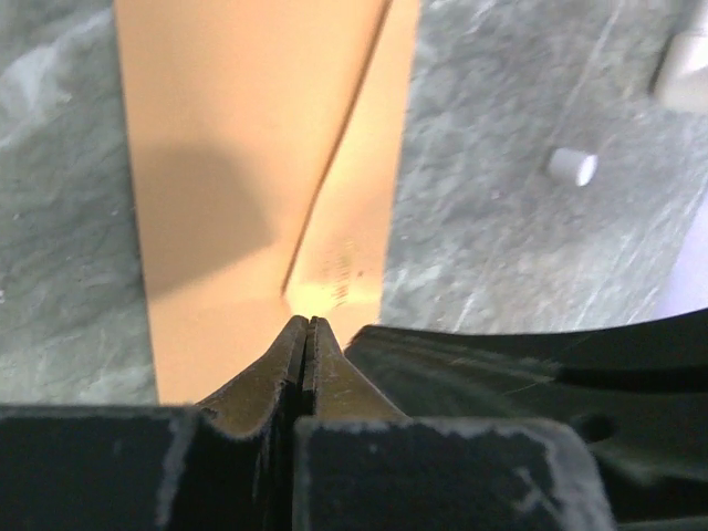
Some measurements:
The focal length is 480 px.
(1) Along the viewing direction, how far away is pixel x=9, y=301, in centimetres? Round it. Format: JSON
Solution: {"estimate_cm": 13}
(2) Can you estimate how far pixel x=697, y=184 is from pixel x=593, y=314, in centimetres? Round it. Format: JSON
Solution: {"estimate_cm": 22}
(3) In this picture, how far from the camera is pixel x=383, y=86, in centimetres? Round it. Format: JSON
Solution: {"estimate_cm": 19}
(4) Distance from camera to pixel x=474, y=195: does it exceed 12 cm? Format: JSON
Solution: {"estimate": true}
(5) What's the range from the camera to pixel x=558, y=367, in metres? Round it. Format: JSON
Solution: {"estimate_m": 0.14}
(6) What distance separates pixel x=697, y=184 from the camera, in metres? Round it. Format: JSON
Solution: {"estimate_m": 0.57}
